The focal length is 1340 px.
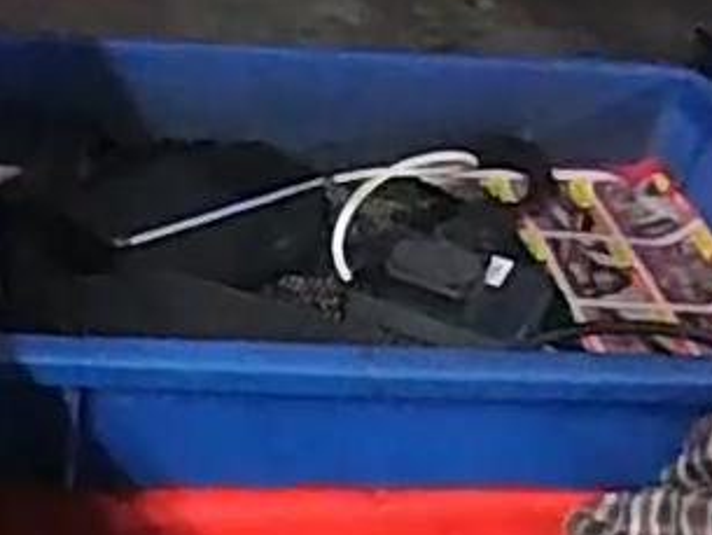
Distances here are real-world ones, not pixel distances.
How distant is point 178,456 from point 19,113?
0.264m

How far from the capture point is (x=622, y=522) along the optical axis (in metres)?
0.340

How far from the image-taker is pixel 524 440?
20.61 inches

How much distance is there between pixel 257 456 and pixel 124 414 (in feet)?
0.197

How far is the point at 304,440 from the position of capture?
1.650 ft

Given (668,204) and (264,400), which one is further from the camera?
(668,204)

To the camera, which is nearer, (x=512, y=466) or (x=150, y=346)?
(x=150, y=346)

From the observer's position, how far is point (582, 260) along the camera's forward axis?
28.24 inches

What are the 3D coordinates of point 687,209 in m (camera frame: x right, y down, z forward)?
(0.179, -0.032, 0.767)

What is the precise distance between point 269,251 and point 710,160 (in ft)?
0.887

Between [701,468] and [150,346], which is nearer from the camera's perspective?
[701,468]

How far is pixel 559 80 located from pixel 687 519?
457 millimetres

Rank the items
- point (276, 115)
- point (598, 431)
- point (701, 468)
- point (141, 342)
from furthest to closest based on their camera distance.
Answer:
point (276, 115)
point (598, 431)
point (141, 342)
point (701, 468)

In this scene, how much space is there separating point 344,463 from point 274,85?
247mm

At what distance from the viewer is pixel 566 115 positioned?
0.758 meters

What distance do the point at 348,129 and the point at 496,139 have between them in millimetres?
85

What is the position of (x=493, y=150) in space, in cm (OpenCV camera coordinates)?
(7.4, -6.4, 75.6)

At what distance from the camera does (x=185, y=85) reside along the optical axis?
0.683 m

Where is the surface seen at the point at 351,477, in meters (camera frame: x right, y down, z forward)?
(-0.002, 0.083, 0.530)

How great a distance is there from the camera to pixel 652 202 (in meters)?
0.772

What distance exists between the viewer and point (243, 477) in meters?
0.517

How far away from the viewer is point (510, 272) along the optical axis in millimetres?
625

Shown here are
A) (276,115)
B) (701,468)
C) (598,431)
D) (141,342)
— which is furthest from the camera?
(276,115)
